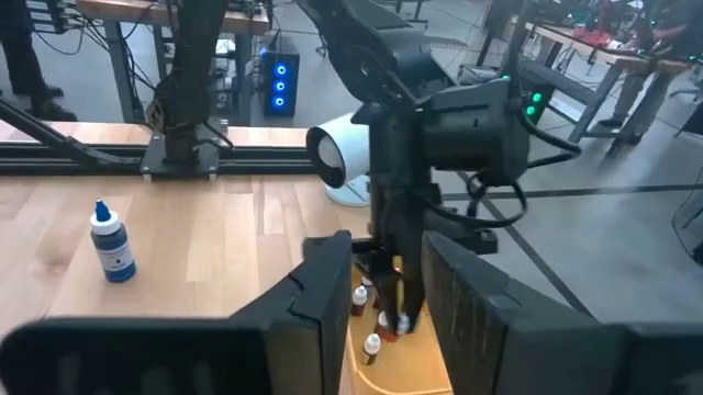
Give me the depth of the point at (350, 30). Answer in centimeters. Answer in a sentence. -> Looking through the camera, the point at (350, 30) is about 29.2 centimeters away.
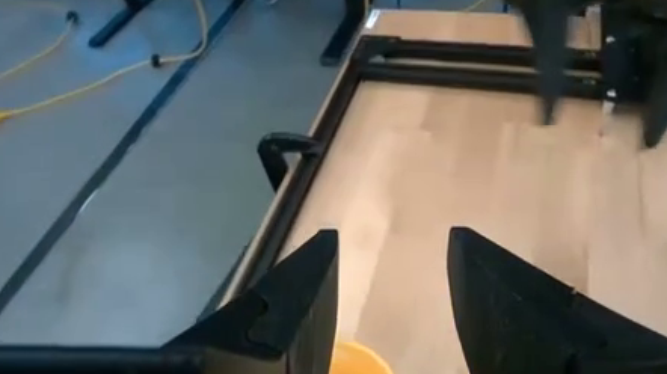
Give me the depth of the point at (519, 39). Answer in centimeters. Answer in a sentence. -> Looking through the camera, the point at (519, 39) is about 65.2 centimeters away.
